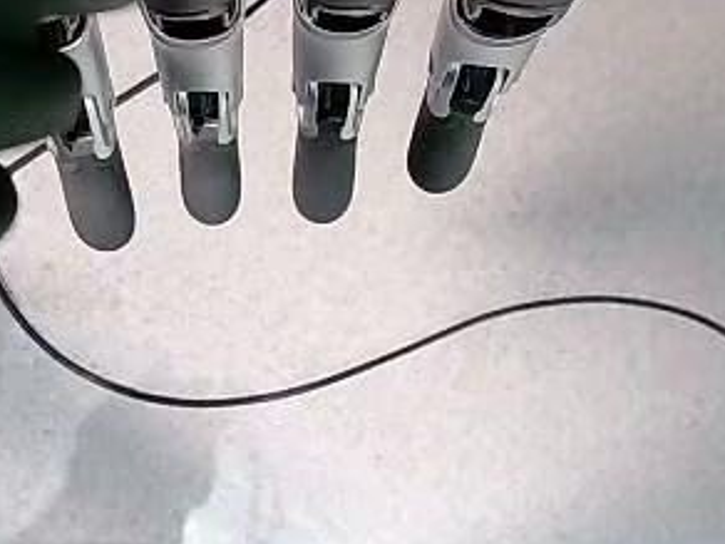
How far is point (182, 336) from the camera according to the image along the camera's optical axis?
491mm

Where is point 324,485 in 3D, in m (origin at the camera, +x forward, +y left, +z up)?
(0.473, 0.023, -0.132)

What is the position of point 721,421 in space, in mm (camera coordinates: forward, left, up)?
(530, -225, -97)

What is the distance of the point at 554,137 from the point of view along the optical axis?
22.77 inches

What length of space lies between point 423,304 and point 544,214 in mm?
104

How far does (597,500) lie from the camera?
0.50 m

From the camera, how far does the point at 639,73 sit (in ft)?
2.00

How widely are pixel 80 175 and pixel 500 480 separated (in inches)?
14.94

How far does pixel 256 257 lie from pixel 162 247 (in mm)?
62

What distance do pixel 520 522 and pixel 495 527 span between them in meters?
0.02

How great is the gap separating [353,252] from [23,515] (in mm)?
267

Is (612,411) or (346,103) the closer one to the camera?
(346,103)

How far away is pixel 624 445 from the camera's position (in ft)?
1.68

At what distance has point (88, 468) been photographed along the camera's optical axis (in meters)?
0.45

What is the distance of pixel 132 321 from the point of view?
1.600 feet

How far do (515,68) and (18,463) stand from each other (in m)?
0.40

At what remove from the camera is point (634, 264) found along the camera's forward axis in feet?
1.83

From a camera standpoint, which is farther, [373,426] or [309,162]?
[373,426]

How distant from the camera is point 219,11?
0.424 feet

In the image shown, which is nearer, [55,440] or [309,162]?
[309,162]

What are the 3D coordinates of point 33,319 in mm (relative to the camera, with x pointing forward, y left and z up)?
(476, 208, -28)
